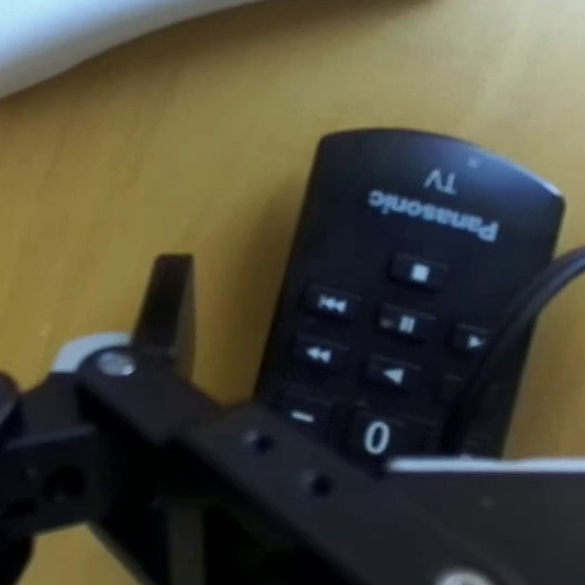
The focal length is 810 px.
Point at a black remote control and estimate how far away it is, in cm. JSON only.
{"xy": [428, 220], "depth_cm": 15.6}
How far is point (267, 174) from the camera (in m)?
0.18
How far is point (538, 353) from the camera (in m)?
0.18
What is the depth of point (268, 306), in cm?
18.0
